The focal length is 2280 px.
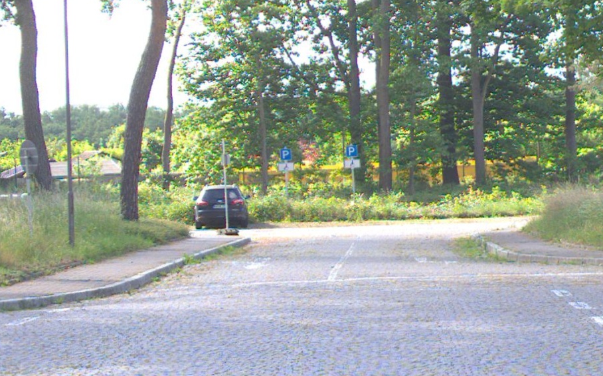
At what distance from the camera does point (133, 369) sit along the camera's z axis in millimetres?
18092

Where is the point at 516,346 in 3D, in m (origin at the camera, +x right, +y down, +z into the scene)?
(1.82, 1.33, 19.11)

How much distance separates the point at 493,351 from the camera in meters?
18.8

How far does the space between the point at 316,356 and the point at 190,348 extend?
66.4 inches

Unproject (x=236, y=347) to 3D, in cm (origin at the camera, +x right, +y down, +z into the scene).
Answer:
(-57, 139, 1985)

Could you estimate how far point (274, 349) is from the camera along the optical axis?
19.6m

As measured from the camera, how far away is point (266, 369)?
17675 millimetres

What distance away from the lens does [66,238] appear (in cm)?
4122

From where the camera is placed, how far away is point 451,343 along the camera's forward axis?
1975 centimetres

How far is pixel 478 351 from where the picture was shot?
18.8 m

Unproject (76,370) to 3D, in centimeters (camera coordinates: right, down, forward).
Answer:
(-182, 146, 1850)

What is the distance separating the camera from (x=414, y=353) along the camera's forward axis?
18.6 metres

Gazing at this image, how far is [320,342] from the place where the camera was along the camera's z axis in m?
20.2

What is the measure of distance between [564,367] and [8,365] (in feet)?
16.0

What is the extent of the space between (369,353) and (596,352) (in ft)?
6.14
